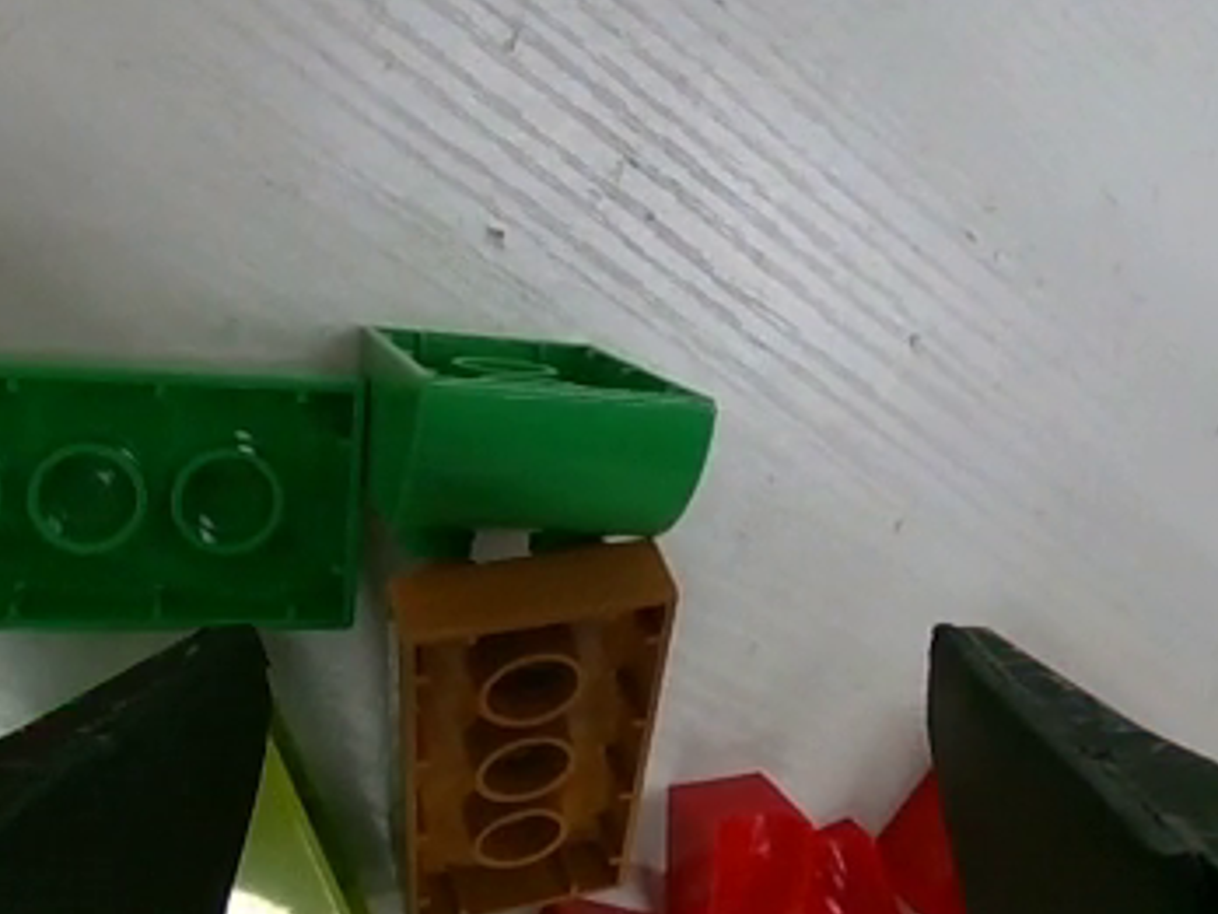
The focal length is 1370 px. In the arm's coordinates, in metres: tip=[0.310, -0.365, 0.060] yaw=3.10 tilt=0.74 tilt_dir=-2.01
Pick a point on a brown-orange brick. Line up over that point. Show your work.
Brown-orange brick: at (530, 730)
Going straight down, the gripper lands at: (567, 636)
Gap right in the image: about -0.002 m
Gap up in the image: about -0.014 m
Image right, in the arm's axes = (cos(yaw), sin(yaw)) = (cos(3.10), sin(3.10)) = (-0.999, 0.042)
Image up, in the arm's axes = (-sin(yaw), cos(yaw)) = (-0.042, -0.999)
Move = gap right * image right + gap up * image up = -0.002 * (-0.999, 0.042) + (-0.014) * (-0.042, -0.999) = (0.003, 0.014) m
New position = tip + move = (0.310, -0.365) + (0.003, 0.014) = (0.313, -0.351) m
Length of the move = sqrt(0.003^2 + 0.014^2) = 0.014 m
Already lined up (within 0.02 m)? 0.014 < 0.02, so yes
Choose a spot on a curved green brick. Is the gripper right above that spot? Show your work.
Curved green brick: at (537, 432)
Going straight down, the gripper lands at: (567, 636)
Gap right in the image: about -0.005 m
Gap up in the image: about 0.026 m
Image right, in the arm's axes = (cos(yaw), sin(yaw)) = (cos(3.10), sin(3.10)) = (-0.999, 0.042)
Image up, in the arm's axes = (-sin(yaw), cos(yaw)) = (-0.042, -0.999)
Move = gap right * image right + gap up * image up = -0.005 * (-0.999, 0.042) + 0.026 * (-0.042, -0.999) = (0.004, -0.026) m
New position = tip + move = (0.310, -0.365) + (0.004, -0.026) = (0.314, -0.391) m
Length of the move = sqrt(0.004^2 + (-0.026)^2) = 0.026 m
Lined up (within 0.02 m)? 0.026 >= 0.02, so no
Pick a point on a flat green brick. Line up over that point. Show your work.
Flat green brick: at (71, 492)
Going straight down, the gripper lands at: (567, 636)
Gap right in the image: about -0.053 m
Gap up in the image: about 0.015 m
Image right, in the arm's axes = (cos(yaw), sin(yaw)) = (cos(3.10), sin(3.10)) = (-0.999, 0.042)
Image up, in the arm's axes = (-sin(yaw), cos(yaw)) = (-0.042, -0.999)
Move = gap right * image right + gap up * image up = -0.053 * (-0.999, 0.042) + 0.015 * (-0.042, -0.999) = (0.052, -0.017) m
New position = tip + move = (0.310, -0.365) + (0.052, -0.017) = (0.362, -0.382) m
Length of the move = sqrt(0.052^2 + (-0.017)^2) = 0.055 m
Already lined up (within 0.02 m)? 0.055 >= 0.02, so no
